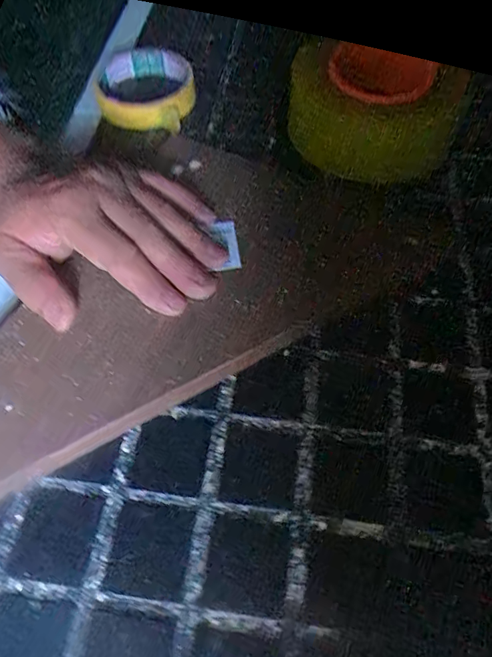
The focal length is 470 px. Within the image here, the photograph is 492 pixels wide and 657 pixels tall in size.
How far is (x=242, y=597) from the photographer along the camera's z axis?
0.23 metres

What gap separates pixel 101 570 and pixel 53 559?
1.02 inches

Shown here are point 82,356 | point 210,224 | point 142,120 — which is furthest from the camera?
point 142,120

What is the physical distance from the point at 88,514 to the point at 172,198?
0.20 meters

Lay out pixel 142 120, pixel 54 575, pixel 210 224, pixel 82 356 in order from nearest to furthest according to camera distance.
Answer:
pixel 54 575
pixel 82 356
pixel 210 224
pixel 142 120

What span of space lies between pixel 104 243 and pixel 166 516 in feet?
0.52

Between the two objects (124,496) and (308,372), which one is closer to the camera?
(124,496)

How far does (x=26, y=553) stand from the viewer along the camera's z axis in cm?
24.3

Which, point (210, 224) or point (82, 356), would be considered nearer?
point (82, 356)

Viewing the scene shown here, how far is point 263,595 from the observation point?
0.23 meters

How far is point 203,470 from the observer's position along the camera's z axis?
0.26 m

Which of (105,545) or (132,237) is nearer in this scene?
(105,545)

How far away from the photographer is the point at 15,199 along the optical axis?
0.916ft

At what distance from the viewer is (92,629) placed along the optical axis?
0.742 ft

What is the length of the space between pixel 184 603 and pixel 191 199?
9.48 inches

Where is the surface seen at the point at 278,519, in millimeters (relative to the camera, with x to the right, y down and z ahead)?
(17, 101, 250)

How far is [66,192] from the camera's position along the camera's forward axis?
0.907ft

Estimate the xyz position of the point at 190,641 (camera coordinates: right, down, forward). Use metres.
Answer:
(-0.026, 0.148, 0.223)

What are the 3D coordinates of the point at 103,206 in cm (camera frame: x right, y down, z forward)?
(-8.5, -7.3, 28.4)

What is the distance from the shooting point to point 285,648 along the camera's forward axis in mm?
221

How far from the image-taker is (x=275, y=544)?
0.24 metres

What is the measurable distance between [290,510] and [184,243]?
17.2 centimetres

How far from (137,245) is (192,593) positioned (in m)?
0.19
